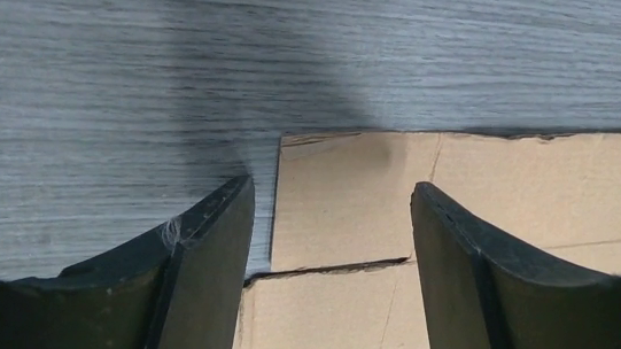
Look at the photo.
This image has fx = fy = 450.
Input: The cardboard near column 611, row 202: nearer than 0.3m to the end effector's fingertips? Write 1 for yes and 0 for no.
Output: 1
